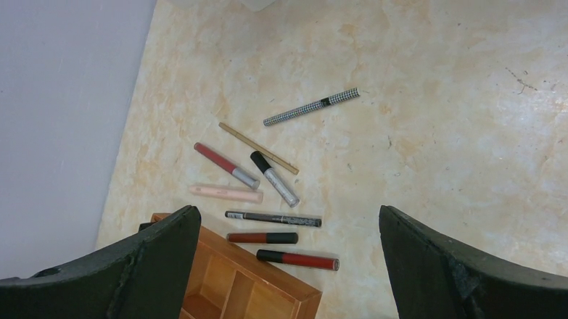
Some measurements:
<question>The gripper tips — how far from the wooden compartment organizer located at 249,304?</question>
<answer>28.3 cm.</answer>
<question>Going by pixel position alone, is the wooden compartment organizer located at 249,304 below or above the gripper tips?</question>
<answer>Below.</answer>
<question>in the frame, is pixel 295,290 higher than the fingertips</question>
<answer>No.</answer>
